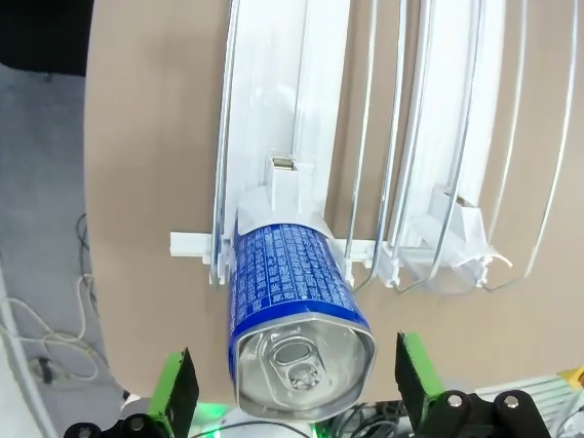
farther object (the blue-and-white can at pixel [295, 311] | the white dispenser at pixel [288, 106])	the white dispenser
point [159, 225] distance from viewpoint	23.8 centimeters
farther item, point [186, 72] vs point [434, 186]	point [434, 186]
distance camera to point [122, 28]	19.2 centimeters
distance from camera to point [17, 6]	52.5 centimeters
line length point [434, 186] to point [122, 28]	22.8 centimeters
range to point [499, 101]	23.6 centimeters
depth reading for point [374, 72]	21.9 centimeters
